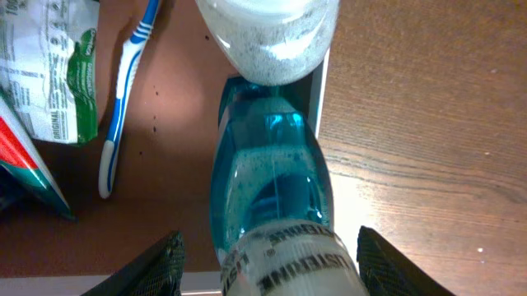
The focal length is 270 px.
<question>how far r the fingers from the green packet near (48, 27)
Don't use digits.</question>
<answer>sixteen centimetres</answer>
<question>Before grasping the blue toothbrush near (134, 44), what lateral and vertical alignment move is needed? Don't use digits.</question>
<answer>eight centimetres to the left, then six centimetres up</answer>
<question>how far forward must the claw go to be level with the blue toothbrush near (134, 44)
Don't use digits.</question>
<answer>eleven centimetres</answer>
